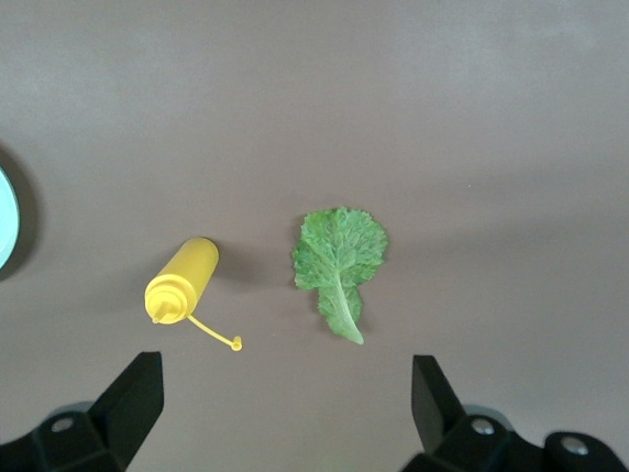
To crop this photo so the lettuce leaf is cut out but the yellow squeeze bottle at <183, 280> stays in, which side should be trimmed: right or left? right
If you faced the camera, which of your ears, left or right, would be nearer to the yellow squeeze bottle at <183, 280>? right
